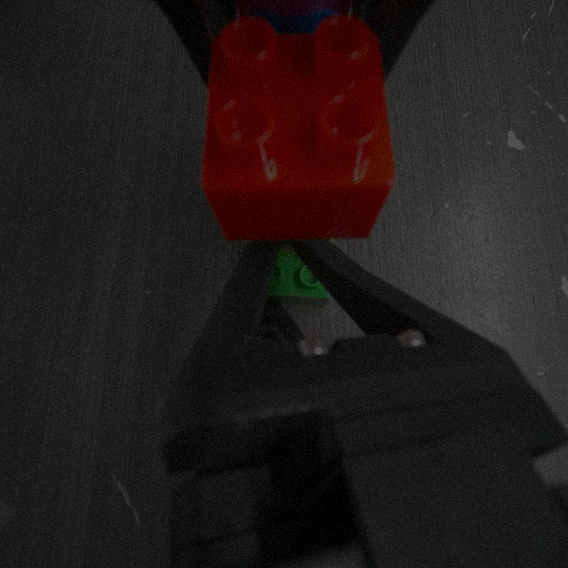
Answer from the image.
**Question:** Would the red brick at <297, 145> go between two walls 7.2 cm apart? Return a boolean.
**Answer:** true

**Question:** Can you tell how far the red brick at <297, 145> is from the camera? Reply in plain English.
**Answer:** It's about 5.7 cm away.

